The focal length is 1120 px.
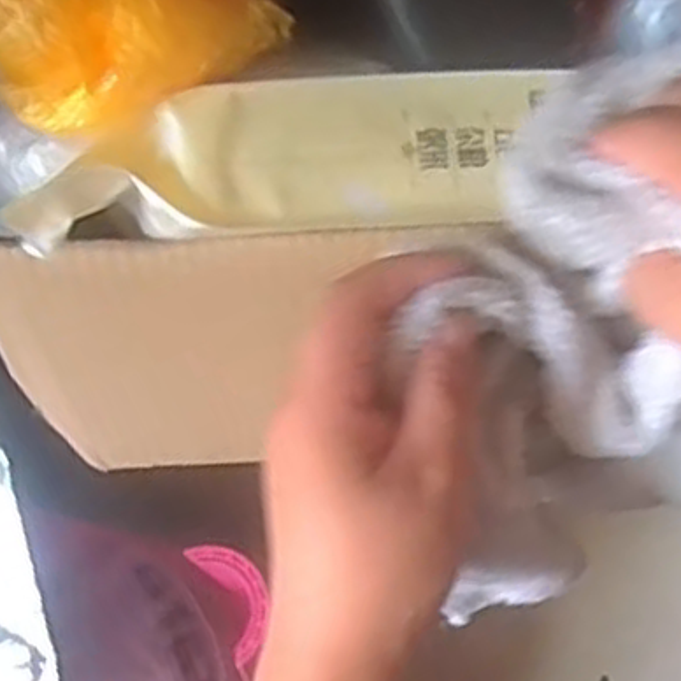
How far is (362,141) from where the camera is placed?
1.274 feet

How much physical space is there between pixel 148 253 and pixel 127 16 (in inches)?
4.60

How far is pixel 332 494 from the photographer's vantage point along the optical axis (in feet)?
1.11

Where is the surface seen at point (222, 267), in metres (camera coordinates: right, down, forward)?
(-0.045, -0.028, 0.445)

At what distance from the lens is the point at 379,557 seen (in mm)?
332

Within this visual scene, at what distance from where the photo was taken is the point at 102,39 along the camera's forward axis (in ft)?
1.16

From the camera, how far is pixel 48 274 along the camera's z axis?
450 millimetres

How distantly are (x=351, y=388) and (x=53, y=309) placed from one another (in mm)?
169

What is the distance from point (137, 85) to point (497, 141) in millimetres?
125

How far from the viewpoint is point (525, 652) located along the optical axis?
129.4cm

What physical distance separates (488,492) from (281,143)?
135mm

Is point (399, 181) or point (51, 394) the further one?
point (51, 394)

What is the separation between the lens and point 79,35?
35.0 centimetres

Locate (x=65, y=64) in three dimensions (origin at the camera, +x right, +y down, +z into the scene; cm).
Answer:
(-8.1, -8.2, 34.8)

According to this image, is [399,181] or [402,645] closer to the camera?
[402,645]

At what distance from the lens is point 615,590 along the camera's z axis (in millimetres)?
1297

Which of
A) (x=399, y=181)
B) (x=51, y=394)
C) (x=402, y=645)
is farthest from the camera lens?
(x=51, y=394)

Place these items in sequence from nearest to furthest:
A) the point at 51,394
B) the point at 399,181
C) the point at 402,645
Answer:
the point at 402,645, the point at 399,181, the point at 51,394

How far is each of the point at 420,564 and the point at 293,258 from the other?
0.493 ft

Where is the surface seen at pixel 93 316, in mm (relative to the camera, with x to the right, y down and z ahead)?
(-99, -9, 466)

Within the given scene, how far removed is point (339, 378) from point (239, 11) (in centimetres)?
12.1

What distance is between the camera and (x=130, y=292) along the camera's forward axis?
45.5 cm
